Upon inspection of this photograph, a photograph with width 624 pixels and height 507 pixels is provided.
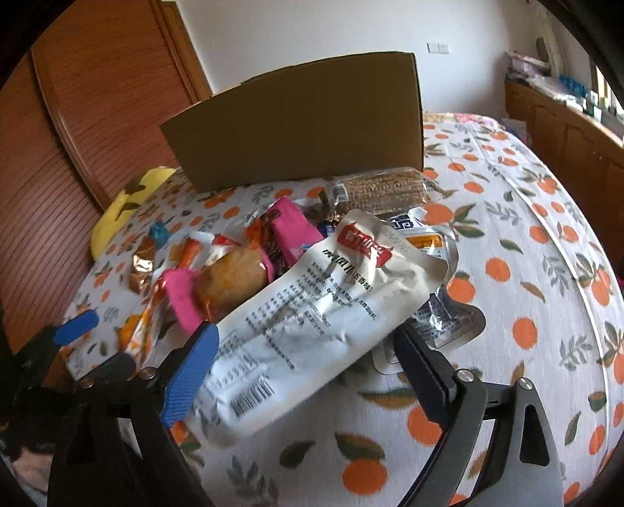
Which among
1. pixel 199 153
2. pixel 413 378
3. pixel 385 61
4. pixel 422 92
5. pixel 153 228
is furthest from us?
pixel 422 92

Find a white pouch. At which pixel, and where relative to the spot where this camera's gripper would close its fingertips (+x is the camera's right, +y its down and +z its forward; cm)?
(312, 304), offset (0.2, -1.4, -1.4)

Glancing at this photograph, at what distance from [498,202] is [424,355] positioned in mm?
173

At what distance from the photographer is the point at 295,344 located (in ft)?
0.345

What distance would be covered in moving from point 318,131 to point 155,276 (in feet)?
0.669

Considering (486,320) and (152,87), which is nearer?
(486,320)

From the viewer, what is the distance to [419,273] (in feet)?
0.370

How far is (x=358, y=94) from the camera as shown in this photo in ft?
0.547

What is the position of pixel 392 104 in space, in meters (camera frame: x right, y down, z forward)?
(0.074, -0.131, 0.165)

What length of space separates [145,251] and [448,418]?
277mm

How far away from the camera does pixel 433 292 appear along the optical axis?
0.348ft

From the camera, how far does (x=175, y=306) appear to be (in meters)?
0.139

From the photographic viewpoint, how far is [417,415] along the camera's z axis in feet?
0.285

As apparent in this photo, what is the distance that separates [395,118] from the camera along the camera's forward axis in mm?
174

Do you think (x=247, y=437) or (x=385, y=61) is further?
(x=385, y=61)

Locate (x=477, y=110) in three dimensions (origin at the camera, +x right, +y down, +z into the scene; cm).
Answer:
(140.9, -121.7, 131.5)

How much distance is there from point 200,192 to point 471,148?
0.376m

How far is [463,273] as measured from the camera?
0.425 ft
